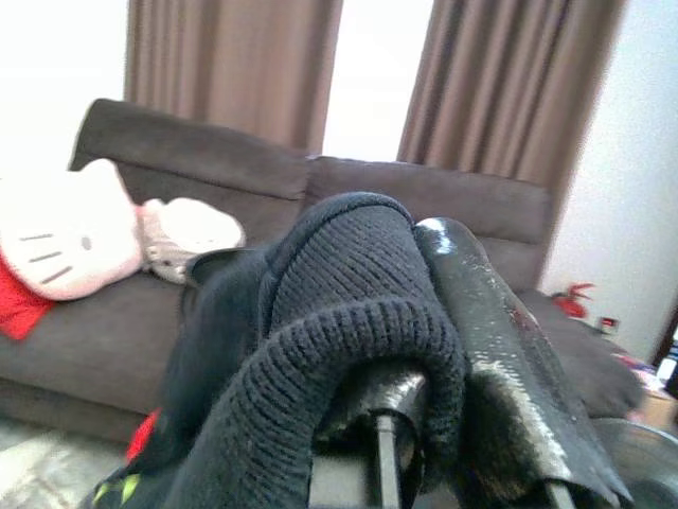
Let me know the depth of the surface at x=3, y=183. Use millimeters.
988 millimeters from the camera.

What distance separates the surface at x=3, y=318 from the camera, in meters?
About 0.997 meters from the camera.

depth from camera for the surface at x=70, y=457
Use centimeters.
It's roughly 115.1 centimeters from the lens.

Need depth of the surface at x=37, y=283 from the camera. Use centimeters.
Maybe 98.2 centimeters.

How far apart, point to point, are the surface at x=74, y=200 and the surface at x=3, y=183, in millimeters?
roughly 143 millimeters

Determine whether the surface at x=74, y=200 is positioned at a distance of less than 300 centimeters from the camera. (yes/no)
yes

